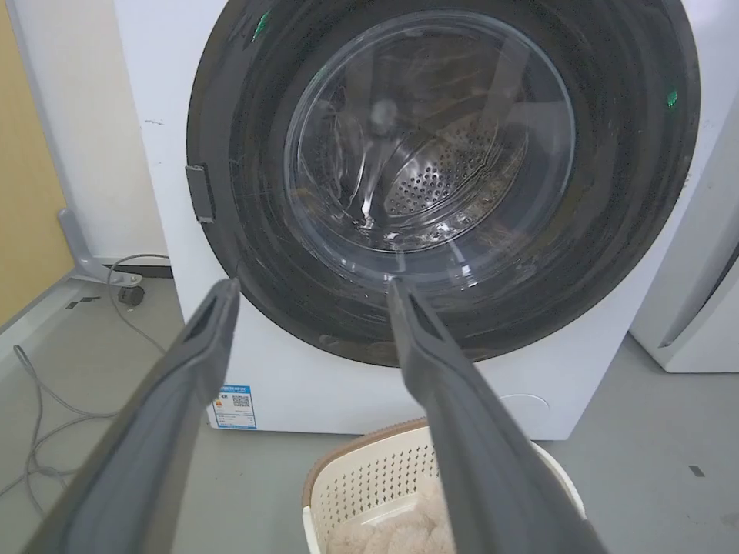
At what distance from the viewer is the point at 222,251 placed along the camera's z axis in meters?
0.410

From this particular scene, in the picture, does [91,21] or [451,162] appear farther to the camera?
[91,21]

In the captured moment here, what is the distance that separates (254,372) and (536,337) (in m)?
0.385

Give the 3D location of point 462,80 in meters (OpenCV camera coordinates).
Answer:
(0.096, -0.205, 0.398)

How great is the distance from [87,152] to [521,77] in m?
1.006

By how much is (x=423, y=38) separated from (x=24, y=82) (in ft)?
3.099

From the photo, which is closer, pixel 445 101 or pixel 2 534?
pixel 445 101

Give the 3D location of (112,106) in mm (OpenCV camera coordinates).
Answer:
(-618, -412, 813)

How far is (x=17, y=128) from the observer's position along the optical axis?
732mm

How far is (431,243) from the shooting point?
49.9cm

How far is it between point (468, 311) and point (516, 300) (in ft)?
0.179

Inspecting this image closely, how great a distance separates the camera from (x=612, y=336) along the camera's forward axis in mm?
544

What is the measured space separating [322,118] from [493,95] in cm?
18.2

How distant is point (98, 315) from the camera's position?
0.917 m

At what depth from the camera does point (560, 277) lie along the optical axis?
0.446m

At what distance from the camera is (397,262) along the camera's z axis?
0.503 m

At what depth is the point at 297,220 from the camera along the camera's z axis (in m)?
0.447

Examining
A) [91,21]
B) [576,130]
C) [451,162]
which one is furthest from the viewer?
[91,21]

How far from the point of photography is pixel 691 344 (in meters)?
0.798

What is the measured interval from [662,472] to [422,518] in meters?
0.475

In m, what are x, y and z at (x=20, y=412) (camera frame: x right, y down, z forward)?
(-0.689, 0.271, 0.651)

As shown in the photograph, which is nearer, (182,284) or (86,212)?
(182,284)

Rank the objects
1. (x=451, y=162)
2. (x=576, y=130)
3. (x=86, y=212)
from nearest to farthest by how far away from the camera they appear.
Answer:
(x=576, y=130) → (x=451, y=162) → (x=86, y=212)
